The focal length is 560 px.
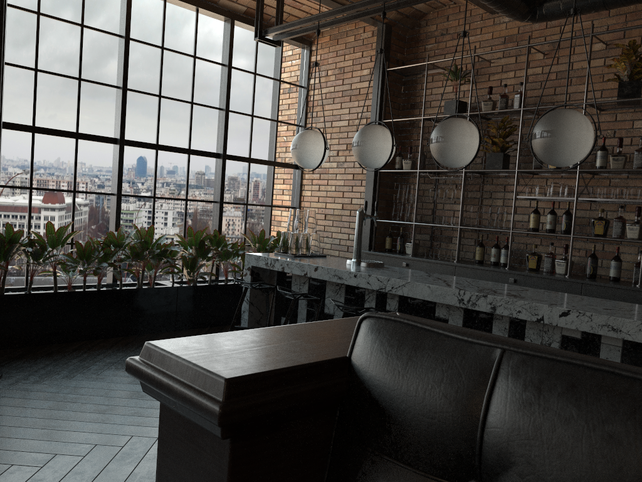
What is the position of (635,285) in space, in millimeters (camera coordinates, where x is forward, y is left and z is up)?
(4508, -2549, -358)

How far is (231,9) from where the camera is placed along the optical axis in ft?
20.7

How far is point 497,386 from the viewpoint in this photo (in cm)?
49

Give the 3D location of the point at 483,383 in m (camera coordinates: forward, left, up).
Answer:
(0.50, -0.15, -0.13)

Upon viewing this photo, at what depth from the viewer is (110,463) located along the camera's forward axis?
2746mm

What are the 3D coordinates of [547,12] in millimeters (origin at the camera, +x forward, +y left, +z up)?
(4717, -1918, 1939)

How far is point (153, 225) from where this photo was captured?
5515mm

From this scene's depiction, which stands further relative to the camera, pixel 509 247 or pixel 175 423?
pixel 509 247

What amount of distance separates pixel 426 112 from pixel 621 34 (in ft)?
6.90

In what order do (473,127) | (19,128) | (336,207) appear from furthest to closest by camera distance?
(336,207) → (19,128) → (473,127)

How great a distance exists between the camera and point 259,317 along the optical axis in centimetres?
497

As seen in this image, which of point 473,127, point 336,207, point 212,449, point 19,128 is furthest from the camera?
point 336,207

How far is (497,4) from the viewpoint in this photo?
4526mm

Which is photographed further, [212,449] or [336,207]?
[336,207]

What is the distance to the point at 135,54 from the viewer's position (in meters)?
5.69

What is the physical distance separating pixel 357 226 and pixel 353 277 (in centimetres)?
59

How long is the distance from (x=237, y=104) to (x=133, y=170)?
1.54 m

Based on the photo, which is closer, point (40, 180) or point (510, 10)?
point (510, 10)

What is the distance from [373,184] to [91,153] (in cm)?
302

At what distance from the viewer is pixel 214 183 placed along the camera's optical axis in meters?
6.47

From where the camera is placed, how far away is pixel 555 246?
17.4ft

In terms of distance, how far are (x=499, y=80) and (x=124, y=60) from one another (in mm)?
3803

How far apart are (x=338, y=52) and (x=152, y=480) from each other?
18.2 feet
